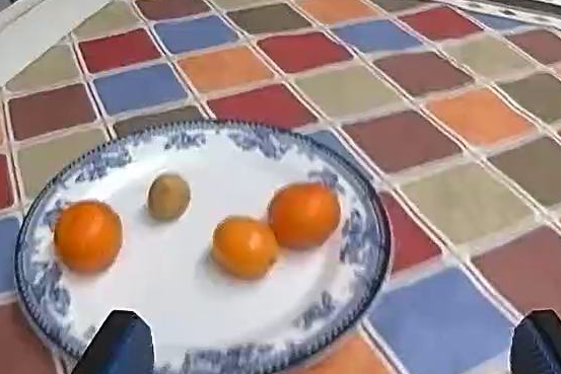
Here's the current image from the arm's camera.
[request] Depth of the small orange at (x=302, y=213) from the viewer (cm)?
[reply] 34.5 centimetres.
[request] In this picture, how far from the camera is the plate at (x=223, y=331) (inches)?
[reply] 12.1 inches.
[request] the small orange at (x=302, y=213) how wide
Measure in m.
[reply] 0.040 metres.
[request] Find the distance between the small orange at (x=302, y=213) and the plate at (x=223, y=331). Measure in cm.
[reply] 7.9 centimetres.
